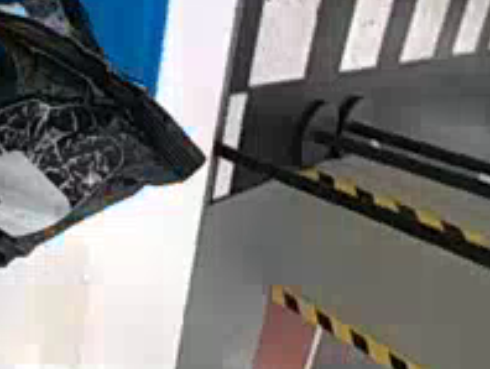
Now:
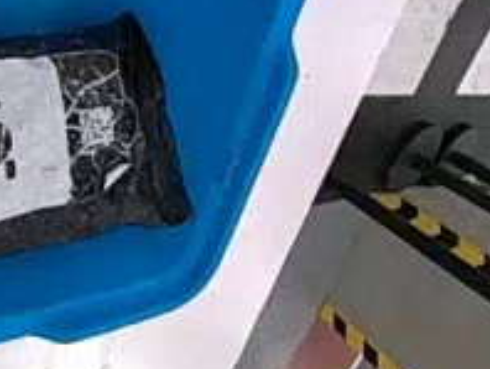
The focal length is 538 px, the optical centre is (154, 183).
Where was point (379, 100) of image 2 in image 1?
[274, 87]
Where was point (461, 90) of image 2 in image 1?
[344, 66]
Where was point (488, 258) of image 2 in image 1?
[402, 206]
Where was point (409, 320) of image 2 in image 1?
[349, 280]
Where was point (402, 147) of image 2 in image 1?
[304, 126]
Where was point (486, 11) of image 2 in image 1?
out of view
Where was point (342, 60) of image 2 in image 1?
[209, 10]
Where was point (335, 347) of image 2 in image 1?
[293, 327]
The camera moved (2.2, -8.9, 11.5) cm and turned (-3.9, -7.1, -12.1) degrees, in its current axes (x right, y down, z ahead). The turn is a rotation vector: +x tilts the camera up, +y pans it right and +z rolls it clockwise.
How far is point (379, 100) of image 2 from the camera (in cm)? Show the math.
Same point in image 1: (274, 87)
Lens distortion: small
Corrected for the turn = (274, 87) rotated by (3.9, 7.1, 12.1) degrees = (371, 81)
Parallax in y = 81 - 100 = -19 px
Pixels from centre = 81 - 183 = -102 px
Depth = (focal length * move down - pixels from centre * move ahead) / parallax = (538 * (-8.9) - (-102) * 11.5) / (-19) = (-4788.2 - (-1173)) / (-19) = -3615.2 / (-19) = 190.3 cm
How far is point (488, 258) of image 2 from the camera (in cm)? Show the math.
Same point in image 1: (402, 206)
Lens distortion: small
Corrected for the turn = (402, 206) rotated by (3.9, 7.1, 12.1) degrees = (479, 232)
Parallax in y = 232 - 258 = -26 px
Pixels from centre = 232 - 183 = 49 px
Depth = (focal length * move down - pixels from centre * move ahead) / parallax = (538 * (-8.9) - 49 * 11.5) / (-26) = (-4788.2 - 563.5) / (-26) = -5351.7 / (-26) = 205.8 cm
